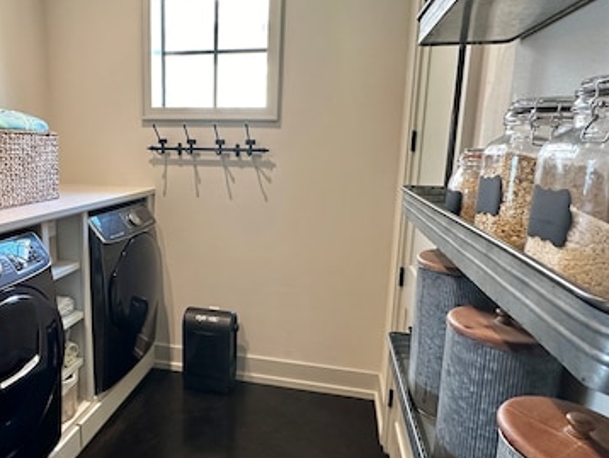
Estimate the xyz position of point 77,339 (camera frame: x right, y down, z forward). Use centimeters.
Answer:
(-103, 50, 185)

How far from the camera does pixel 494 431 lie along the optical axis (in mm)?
739

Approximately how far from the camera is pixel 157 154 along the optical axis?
8.06 feet

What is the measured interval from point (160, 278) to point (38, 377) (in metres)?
1.18

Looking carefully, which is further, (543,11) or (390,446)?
(390,446)

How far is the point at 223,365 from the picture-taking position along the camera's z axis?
240cm

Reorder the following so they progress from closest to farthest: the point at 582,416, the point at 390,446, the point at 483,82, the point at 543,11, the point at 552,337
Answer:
the point at 552,337 < the point at 582,416 < the point at 543,11 < the point at 483,82 < the point at 390,446

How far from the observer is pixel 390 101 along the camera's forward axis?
2.35 meters

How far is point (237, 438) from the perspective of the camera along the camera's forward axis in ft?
6.86

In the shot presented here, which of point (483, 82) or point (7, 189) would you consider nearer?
point (483, 82)

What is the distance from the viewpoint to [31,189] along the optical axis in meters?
1.67

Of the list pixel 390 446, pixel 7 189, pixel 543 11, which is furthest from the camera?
pixel 390 446

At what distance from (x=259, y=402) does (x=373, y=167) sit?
1398 millimetres

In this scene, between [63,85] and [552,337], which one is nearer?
[552,337]

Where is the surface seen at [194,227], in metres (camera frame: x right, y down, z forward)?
(-0.66, -0.01, 2.52)

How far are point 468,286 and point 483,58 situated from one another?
65cm

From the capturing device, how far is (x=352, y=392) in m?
2.60

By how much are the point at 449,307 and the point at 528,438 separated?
397mm

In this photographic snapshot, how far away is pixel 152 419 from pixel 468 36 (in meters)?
2.08

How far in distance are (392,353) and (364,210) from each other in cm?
133

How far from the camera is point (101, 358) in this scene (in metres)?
1.93

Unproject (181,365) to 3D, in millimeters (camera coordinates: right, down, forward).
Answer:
(-776, 836, 2636)

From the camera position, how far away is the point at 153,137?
8.01 ft
